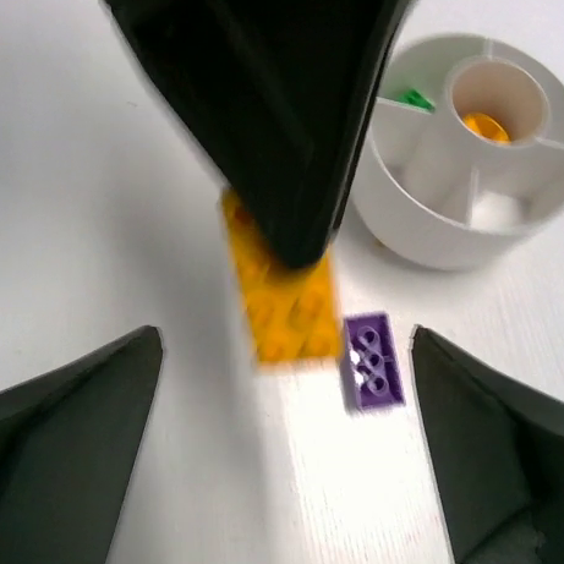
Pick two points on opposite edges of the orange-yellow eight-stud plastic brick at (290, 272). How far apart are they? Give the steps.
Actual size ≈ 3.0 cm
Endpoints: (239, 283), (330, 264)
Apparent size = sqrt((330 - 239)^2 + (283 - 264)^2) = 93 px
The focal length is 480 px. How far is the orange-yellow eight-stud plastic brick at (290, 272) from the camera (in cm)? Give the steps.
Depth = focal length * actual size / apparent size = 480 * 3.0 / 93 = 15.5 cm
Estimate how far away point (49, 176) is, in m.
0.36
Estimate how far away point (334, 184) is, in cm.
13.3
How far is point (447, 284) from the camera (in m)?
0.37
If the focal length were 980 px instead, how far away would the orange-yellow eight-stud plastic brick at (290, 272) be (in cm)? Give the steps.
Depth = focal length * actual size / apparent size = 980 * 3.0 / 93 = 31.6 cm
